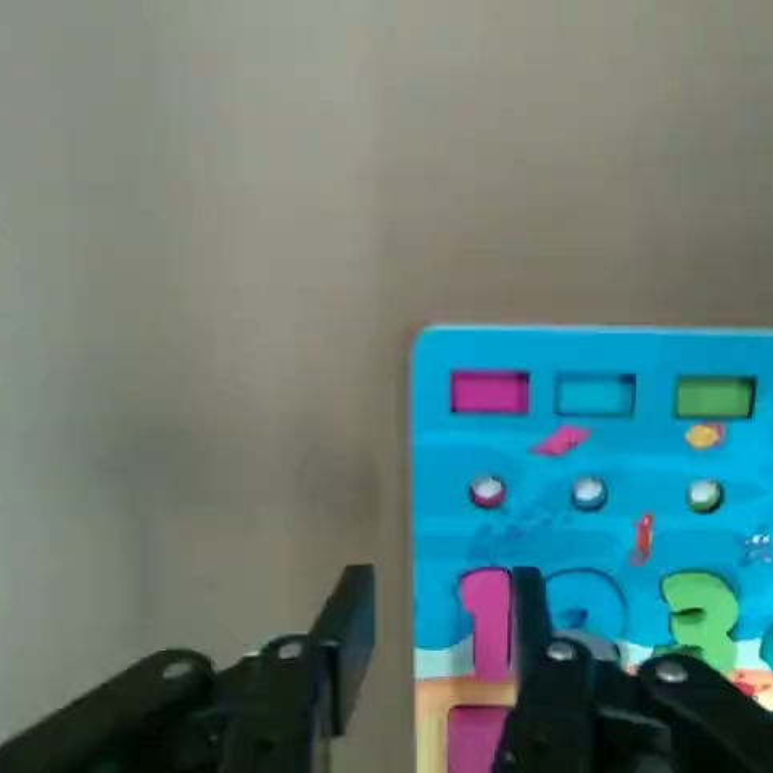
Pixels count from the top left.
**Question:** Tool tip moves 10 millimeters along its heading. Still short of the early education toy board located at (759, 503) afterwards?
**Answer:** Yes

